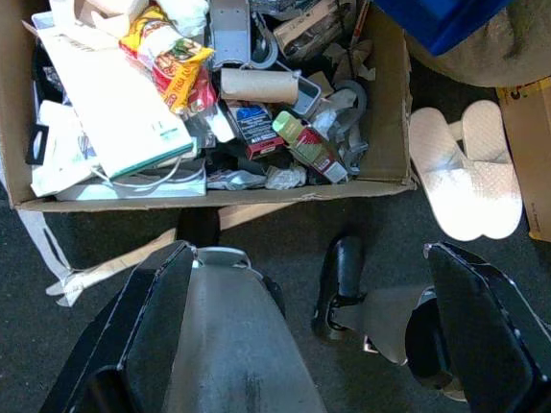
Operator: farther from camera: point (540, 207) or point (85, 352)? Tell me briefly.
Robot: Measured from the camera, the farther of point (540, 207) and point (85, 352) is point (540, 207).
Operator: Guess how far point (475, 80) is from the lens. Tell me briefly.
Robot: Point (475, 80) sits 23.5in from the camera.
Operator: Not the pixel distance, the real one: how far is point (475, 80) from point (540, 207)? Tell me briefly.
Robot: Going straight from point (475, 80) to point (540, 207) covers 12.1in.
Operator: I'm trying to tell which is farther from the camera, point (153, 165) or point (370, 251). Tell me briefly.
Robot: Given point (153, 165) and point (370, 251), the farther one from the lens is point (370, 251).
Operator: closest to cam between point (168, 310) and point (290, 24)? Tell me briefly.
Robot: Of point (168, 310) and point (290, 24), the lower depth value goes to point (168, 310).
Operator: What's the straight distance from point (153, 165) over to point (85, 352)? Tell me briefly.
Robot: The real-world distance between point (153, 165) and point (85, 352) is approximately 17.5in.
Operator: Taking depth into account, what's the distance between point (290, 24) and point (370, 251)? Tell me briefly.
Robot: The real-world distance between point (290, 24) and point (370, 251) is approximately 15.8in.
